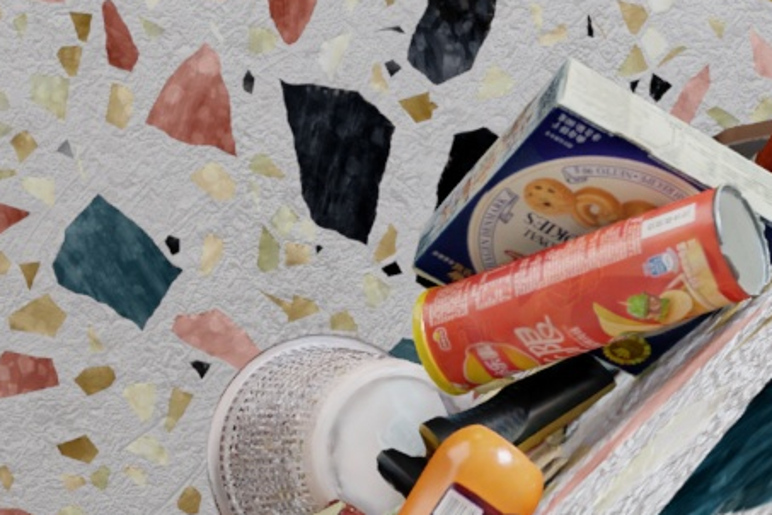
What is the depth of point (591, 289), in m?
0.909
